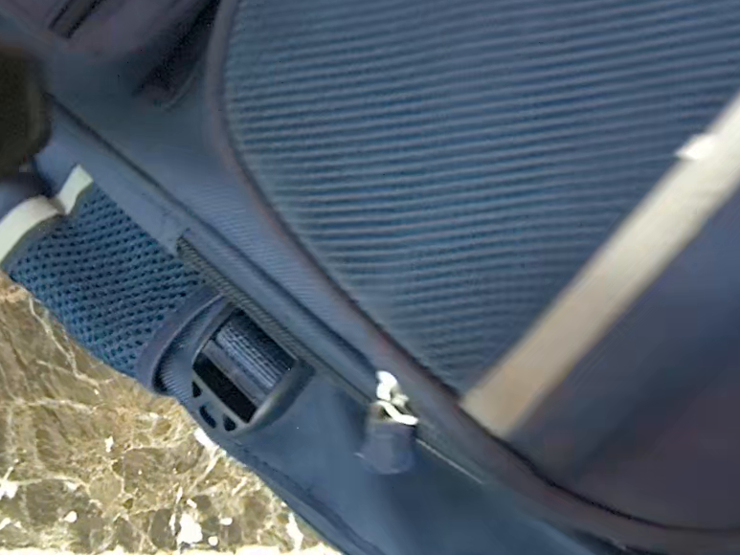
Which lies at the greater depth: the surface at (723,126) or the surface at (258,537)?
the surface at (258,537)
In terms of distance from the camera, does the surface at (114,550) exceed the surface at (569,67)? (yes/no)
yes
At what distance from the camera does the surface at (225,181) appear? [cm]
about 14.9 cm
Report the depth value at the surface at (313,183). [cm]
about 14.2 cm
